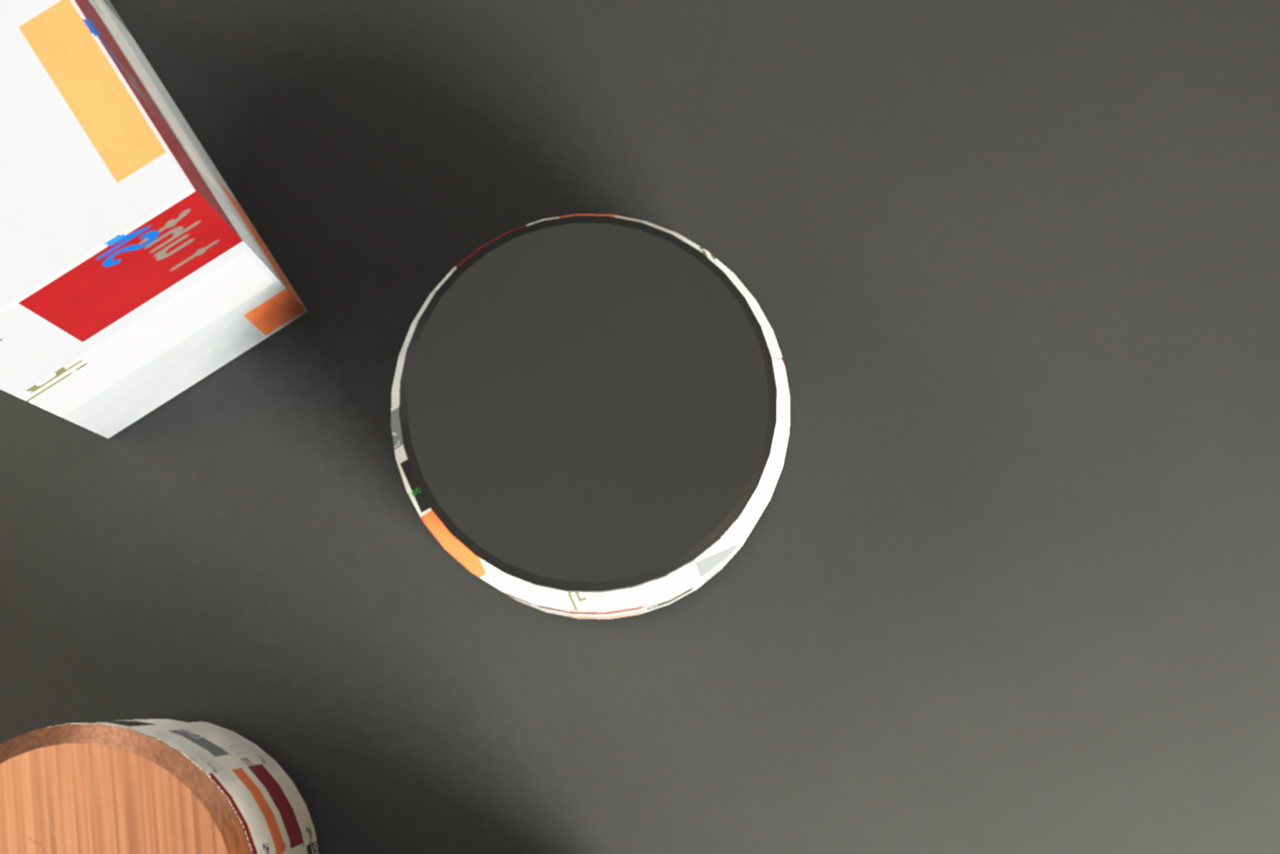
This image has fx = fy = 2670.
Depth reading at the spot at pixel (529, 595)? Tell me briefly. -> About 589 millimeters.
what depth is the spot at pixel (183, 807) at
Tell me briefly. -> Approximately 551 millimeters.
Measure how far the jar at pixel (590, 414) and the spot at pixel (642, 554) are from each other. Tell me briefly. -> approx 32 millimeters
